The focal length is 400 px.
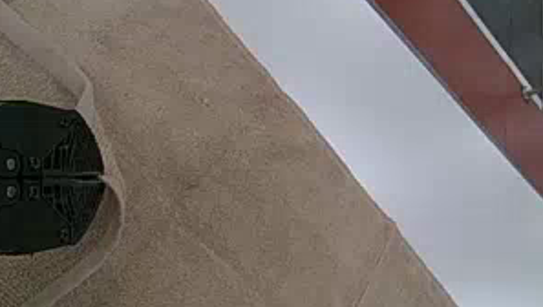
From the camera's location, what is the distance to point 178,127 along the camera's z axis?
0.308 meters

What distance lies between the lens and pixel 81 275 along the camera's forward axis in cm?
23.0

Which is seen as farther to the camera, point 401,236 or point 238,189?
point 401,236

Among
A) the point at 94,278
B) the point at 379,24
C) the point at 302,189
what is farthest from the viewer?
the point at 379,24

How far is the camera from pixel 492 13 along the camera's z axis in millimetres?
3330

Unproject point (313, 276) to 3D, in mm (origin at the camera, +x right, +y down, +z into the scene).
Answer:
(37, 111, 355)

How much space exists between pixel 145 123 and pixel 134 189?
51 millimetres

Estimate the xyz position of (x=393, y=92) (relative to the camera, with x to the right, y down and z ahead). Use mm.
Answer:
(152, -76, 517)

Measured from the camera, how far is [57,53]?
26.0cm

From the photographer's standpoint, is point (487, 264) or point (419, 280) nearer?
point (419, 280)

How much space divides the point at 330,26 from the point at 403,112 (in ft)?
0.476

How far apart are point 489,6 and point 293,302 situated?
3.656 m

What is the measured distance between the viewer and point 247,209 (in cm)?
33.0

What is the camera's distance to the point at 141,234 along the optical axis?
0.267 metres

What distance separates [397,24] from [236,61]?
2.190 meters

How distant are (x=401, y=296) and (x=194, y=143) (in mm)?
279

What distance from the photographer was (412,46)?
238.0 cm

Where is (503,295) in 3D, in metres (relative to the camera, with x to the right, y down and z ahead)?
(0.316, 0.195, 0.557)

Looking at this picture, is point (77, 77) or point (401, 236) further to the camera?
point (401, 236)

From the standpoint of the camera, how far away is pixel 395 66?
1.763 feet

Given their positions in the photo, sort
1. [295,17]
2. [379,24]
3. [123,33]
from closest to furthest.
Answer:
[123,33]
[295,17]
[379,24]

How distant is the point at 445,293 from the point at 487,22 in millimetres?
3279

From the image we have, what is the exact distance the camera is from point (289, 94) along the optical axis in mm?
398
